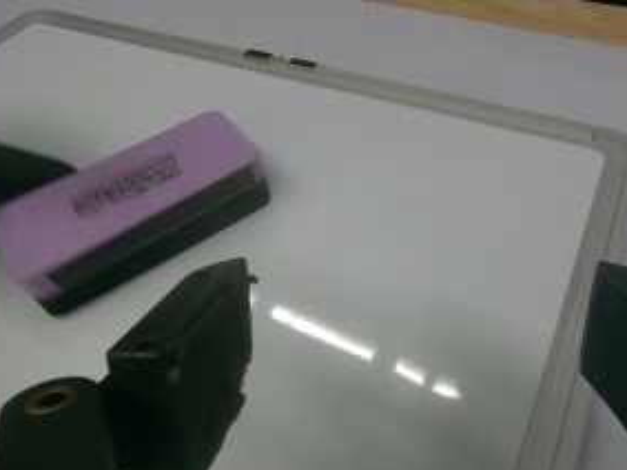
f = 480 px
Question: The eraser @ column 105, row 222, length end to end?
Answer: 0.109 metres

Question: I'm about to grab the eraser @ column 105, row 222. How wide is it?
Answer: 0.052 metres

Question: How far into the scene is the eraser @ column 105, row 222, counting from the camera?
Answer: 0.197 metres

